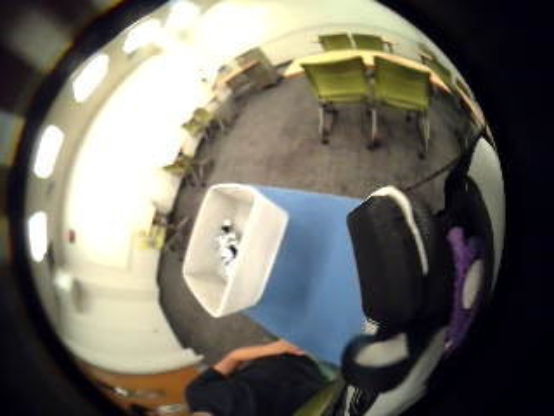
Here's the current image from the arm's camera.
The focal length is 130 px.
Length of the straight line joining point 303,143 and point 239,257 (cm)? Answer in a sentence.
Between point 303,143 and point 239,257, the distance is 155.1 centimeters.
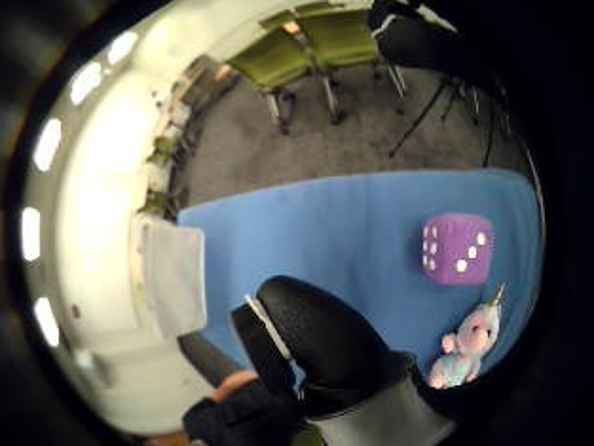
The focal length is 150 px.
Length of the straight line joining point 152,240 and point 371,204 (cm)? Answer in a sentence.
Between point 152,240 and point 371,204, the distance is 47.7 centimeters.
